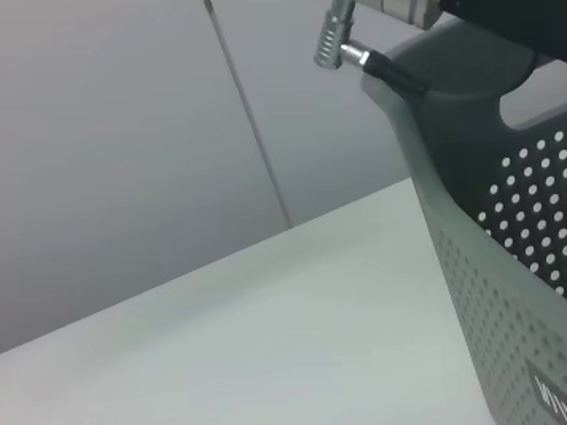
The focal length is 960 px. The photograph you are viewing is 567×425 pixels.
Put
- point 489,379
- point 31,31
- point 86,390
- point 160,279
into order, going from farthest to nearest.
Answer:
point 160,279
point 31,31
point 86,390
point 489,379

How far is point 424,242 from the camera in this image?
0.656 metres

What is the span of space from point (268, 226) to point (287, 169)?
59 mm

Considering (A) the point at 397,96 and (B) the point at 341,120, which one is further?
(B) the point at 341,120

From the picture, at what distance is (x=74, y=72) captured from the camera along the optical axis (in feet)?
2.552

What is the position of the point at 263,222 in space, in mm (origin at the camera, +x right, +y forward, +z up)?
(-18, 866, -9)

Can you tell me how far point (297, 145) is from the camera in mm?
838

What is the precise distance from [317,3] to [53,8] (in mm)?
206

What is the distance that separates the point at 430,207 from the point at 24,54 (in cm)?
49.3

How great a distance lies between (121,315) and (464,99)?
14.42 inches

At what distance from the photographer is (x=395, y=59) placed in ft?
1.388

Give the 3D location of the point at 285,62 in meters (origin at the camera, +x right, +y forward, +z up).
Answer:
(0.002, 0.803, 0.123)

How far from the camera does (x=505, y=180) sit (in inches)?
18.28

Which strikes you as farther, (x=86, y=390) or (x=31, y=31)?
(x=31, y=31)

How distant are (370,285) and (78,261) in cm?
32.5

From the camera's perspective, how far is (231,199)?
2.784 feet

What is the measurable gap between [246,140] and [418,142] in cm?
46.6

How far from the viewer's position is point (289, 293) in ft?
2.165

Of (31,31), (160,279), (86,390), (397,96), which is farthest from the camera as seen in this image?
(160,279)

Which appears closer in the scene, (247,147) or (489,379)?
(489,379)

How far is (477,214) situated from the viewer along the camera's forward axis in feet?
1.523

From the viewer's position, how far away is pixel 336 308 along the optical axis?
62.1 cm

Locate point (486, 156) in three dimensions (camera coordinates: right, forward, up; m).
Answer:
(0.096, 0.456, 0.026)
